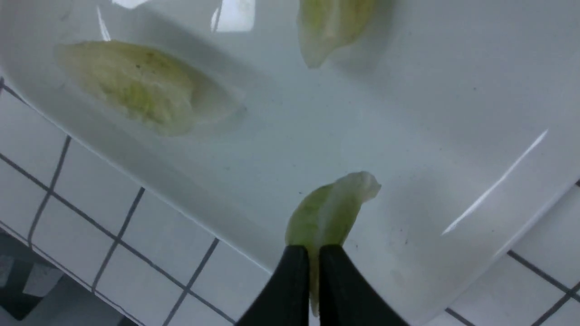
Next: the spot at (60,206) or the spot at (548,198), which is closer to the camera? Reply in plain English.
Looks like the spot at (548,198).

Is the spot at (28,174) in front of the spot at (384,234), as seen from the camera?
nope

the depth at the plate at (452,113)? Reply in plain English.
Maybe 159 mm.

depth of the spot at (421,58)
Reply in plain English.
About 157 mm.

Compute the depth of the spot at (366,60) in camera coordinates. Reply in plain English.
About 162 mm from the camera.

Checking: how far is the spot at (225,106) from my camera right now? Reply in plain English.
Roughly 179 mm.

